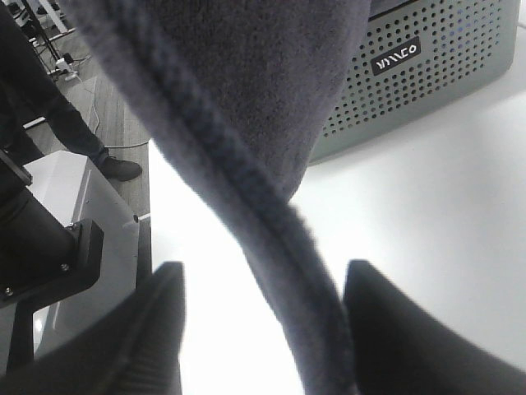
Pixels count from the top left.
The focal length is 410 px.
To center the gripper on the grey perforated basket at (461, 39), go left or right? right
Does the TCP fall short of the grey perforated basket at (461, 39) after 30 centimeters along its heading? yes
